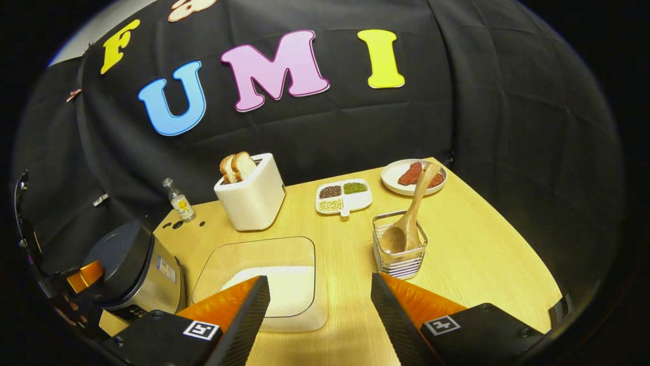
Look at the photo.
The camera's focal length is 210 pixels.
### Tell me the distance from the viewpoint to the surface at (304, 177).
A) 19.1 centimeters
B) 40.7 centimeters
C) 185.8 centimeters
D) 87.0 centimeters
D

### Along the camera's depth axis, how much farther is the surface at (325, 123) than the surface at (431, 201)?
A) 42.3 centimeters
B) 12.4 centimeters
C) 28.1 centimeters
D) 18.7 centimeters
C

### The surface at (300, 74) — depth?
A) 67.2 centimeters
B) 31.7 centimeters
C) 15.0 centimeters
A

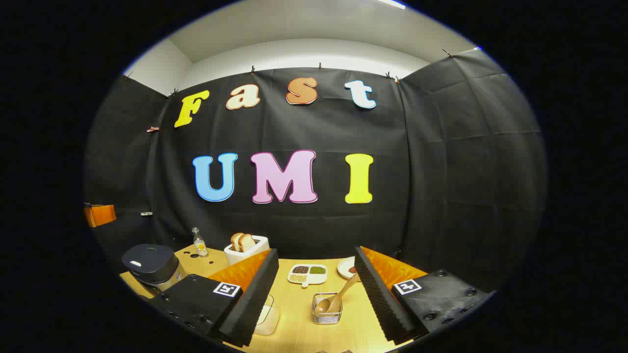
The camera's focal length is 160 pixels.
### Tell me the distance from the viewpoint to the surface at (243, 239).
A) 126.2 centimeters
B) 192.5 centimeters
C) 54.2 centimeters
D) 82.7 centimeters
C

### The surface at (307, 205) — depth?
A) 49.5 centimeters
B) 85.6 centimeters
C) 256.2 centimeters
D) 148.1 centimeters
B

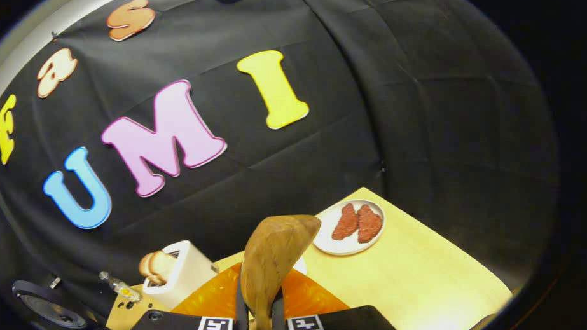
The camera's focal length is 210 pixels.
### Tell me the distance from the viewpoint to the surface at (417, 241).
A) 19.7 centimeters
B) 37.6 centimeters
C) 72.1 centimeters
D) 138.0 centimeters
B

### The surface at (251, 32) — depth?
A) 60.7 centimeters
B) 95.2 centimeters
A

